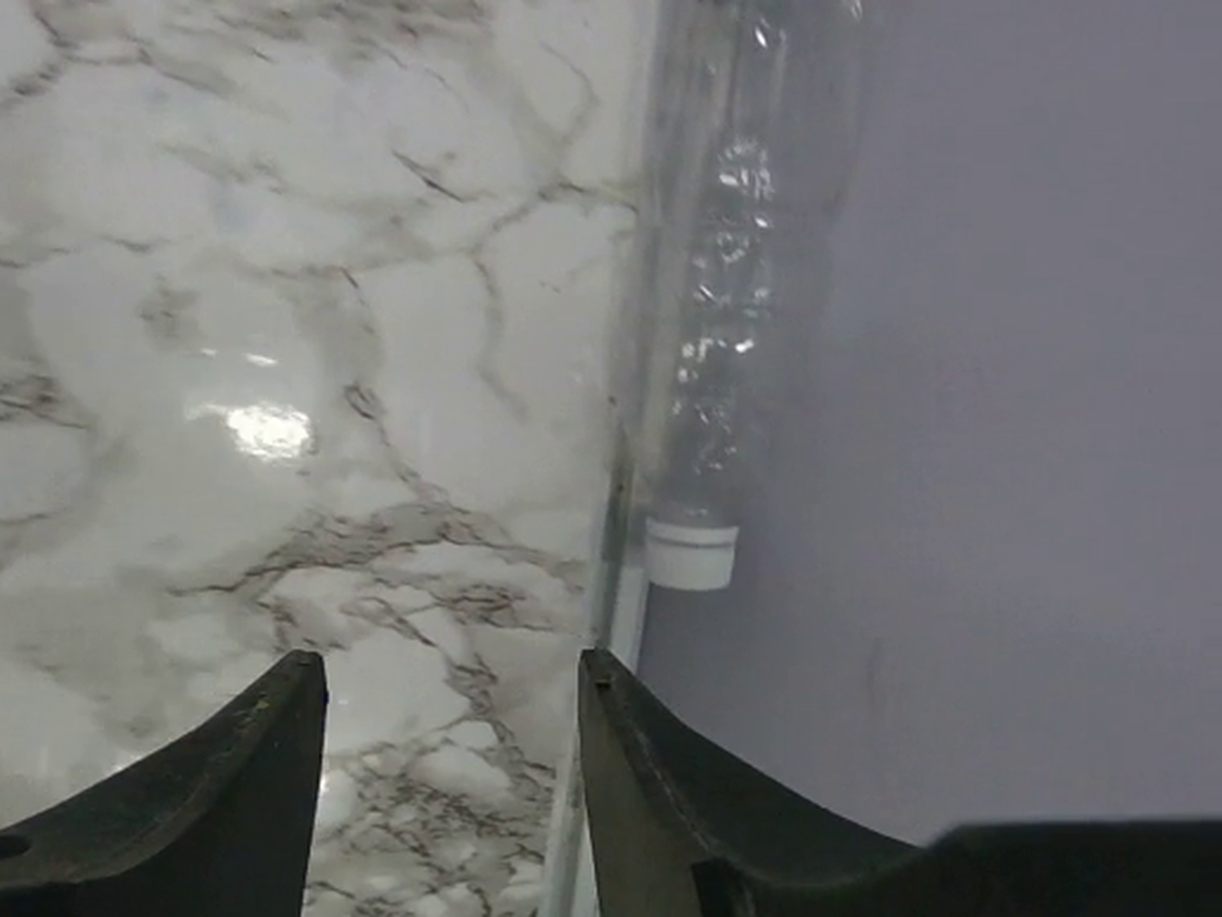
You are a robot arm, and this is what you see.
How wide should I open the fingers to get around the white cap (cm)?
2 centimeters
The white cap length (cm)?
3 centimeters
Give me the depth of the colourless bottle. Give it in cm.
31 centimeters
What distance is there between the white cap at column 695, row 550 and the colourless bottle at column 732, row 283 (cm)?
9 centimeters
